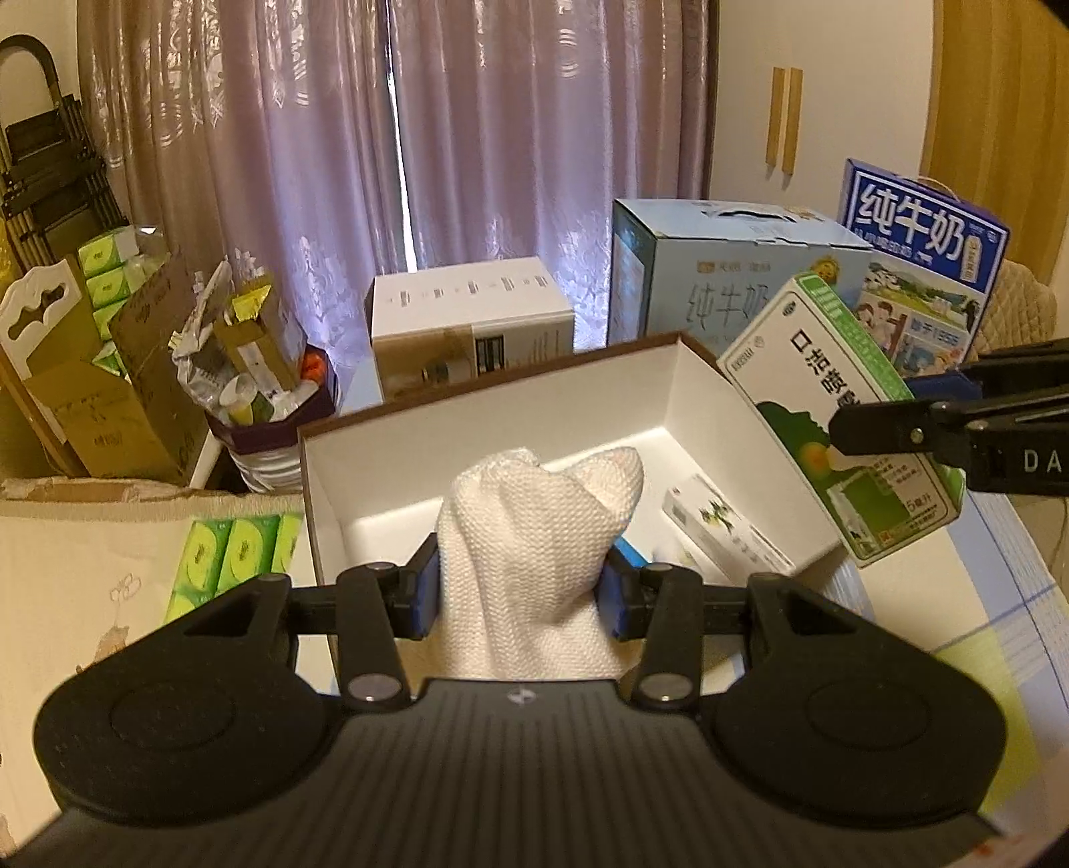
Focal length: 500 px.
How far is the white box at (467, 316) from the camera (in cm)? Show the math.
Real size ≈ 18.2 cm
Endpoints: (370, 341), (563, 293)
Size in pixels = √((563 − 370)² + (341 − 293)²) = 199 px
Depth = focal length × real size / size in pixels = 500 × 18.2 / 199 = 45.7 cm
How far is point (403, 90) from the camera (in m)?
1.028
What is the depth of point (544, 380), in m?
0.408
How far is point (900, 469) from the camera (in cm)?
14.7
